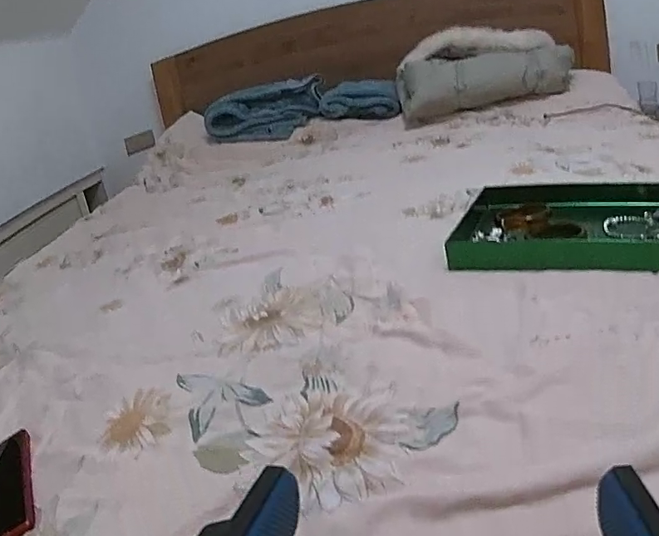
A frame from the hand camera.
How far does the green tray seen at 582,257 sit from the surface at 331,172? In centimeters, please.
approx 77.9 centimeters
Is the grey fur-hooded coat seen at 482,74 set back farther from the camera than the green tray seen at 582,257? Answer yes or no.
yes
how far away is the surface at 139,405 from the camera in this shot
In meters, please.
Somewhere near 0.451 meters.
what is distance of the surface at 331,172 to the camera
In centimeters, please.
Approximately 118.4 centimeters.
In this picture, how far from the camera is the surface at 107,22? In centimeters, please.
It's about 207.0 centimeters away.
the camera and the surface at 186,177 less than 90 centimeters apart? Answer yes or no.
no
